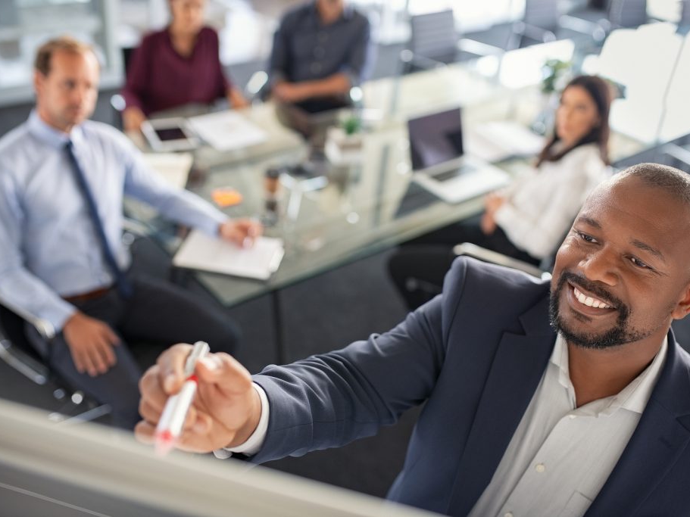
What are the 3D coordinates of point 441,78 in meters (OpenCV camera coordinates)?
(0.58, -1.08, 3.89)

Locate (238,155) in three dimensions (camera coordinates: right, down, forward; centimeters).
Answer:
(-47, -46, 289)

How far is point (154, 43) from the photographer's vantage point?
3221mm

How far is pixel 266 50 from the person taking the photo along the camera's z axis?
5.97m

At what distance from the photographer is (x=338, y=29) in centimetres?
376

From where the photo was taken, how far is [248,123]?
316cm

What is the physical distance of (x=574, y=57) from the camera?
10.2 ft

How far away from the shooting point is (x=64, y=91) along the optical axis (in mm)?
2096

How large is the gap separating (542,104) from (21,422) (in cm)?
332

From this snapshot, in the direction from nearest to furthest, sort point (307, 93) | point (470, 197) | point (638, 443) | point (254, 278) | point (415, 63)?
point (638, 443) < point (254, 278) < point (470, 197) < point (307, 93) < point (415, 63)

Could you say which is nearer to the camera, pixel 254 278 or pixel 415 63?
pixel 254 278

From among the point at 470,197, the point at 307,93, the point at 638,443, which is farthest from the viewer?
the point at 307,93

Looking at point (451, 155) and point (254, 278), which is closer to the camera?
point (254, 278)

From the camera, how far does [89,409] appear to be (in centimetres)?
255

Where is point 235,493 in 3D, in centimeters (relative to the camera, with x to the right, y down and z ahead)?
(-6, 12, 34)

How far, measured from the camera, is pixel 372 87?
12.3 ft

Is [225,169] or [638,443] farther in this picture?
[225,169]

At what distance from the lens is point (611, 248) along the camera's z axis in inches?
40.6

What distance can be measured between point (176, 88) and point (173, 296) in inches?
56.8

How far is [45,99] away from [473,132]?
199cm

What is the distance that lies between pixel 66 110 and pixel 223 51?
400cm

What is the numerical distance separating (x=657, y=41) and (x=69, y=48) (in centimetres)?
174

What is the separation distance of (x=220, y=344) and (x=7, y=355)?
0.69 metres
